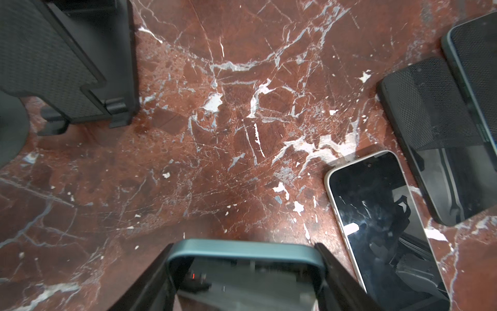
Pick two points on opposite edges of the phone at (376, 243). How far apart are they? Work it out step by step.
True size ~ 7.4 cm
Endpoints: (349, 253), (423, 227)
Size in pixels = sqrt((423 - 349)**2 + (253 - 227)**2) = 78 px
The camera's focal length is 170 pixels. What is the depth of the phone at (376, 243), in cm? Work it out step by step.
Depth = focal length * true size / size in pixels = 170 * 7.4 / 78 = 16.1 cm
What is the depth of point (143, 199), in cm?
16.0
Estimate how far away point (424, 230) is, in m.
0.169
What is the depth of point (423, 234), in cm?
16.0
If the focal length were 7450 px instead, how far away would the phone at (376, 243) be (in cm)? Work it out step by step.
Depth = focal length * true size / size in pixels = 7450 * 7.4 / 78 = 706.8 cm
